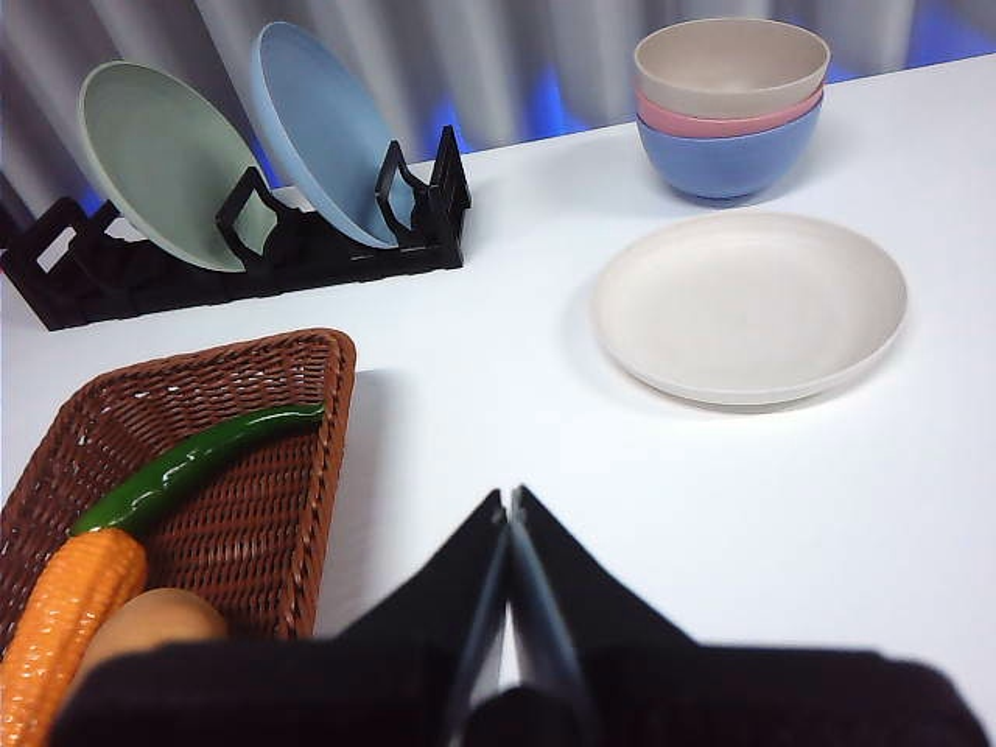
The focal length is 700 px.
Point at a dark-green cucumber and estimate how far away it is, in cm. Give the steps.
Position in the image: (189, 464)
Edges: (179, 442), (205, 483)
Span in pixels = √((205 - 179)² + (483 - 442)²) = 49 px
Physical span ≈ 3.0 cm
Distance from the camera = focal length · physical span / span in pixels = 700 · 3.0 / 49 = 42.9 cm
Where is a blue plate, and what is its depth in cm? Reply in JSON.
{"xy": [319, 126], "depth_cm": 60.5}
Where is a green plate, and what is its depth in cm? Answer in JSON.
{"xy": [157, 156], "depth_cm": 60.8}
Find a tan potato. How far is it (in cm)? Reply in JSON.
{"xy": [148, 624], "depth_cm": 30.9}
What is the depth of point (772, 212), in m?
0.534
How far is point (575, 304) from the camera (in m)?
0.543
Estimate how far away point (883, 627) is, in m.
0.320
